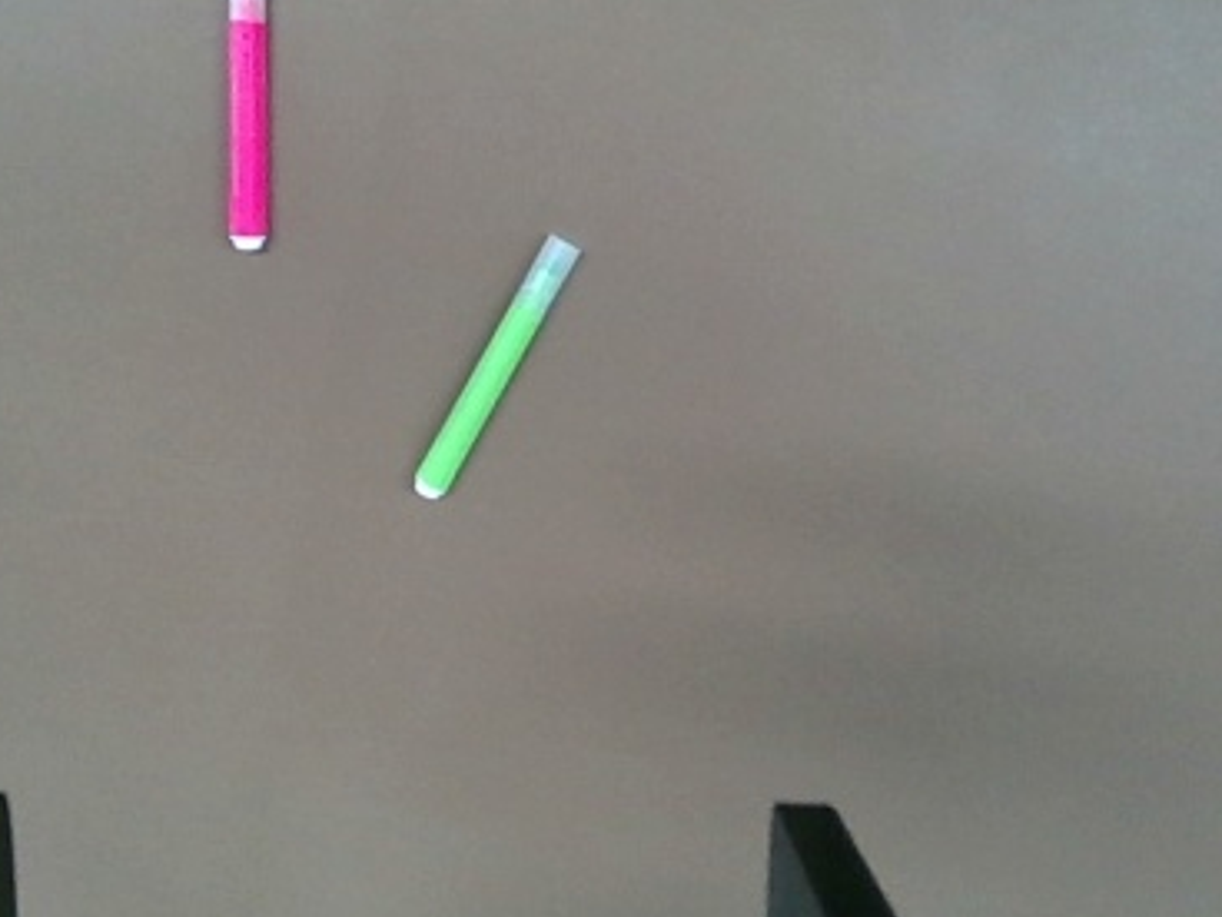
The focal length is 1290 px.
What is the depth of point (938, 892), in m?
0.643
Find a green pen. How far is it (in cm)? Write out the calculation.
Position in the image: (496, 370)
Endpoints: (424, 495), (566, 243)
Size in pixels = sqrt((566 - 424)**2 + (495 - 243)**2) = 289 px
True size ~ 13.2 cm
Distance = focal length * true size / size in pixels = 1290 * 13.2 / 289 = 58.9 cm
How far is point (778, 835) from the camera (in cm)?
14.2
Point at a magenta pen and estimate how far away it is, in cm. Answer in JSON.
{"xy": [250, 98], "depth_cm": 55.7}
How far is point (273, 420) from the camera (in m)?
0.592
